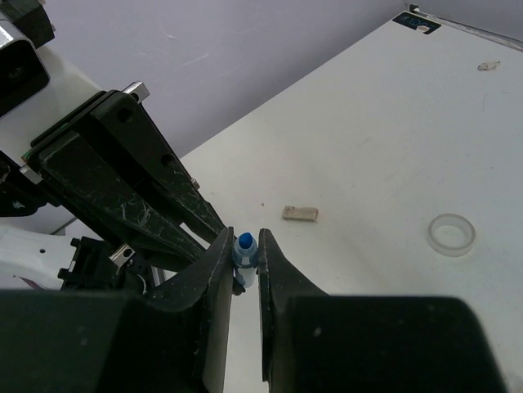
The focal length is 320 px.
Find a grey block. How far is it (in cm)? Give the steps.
Location: (300, 214)
Endpoints: (282, 213), (318, 215)
Size in the image = sqrt((318 - 282)^2 + (215 - 213)^2) = 36 px
Real size ≈ 5.8 cm
Distance from the camera = focal length * real size / size in the image = 320 * 5.8 / 36 = 51.6 cm
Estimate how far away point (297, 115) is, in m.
0.648
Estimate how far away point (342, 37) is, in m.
0.734
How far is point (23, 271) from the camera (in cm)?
39.8
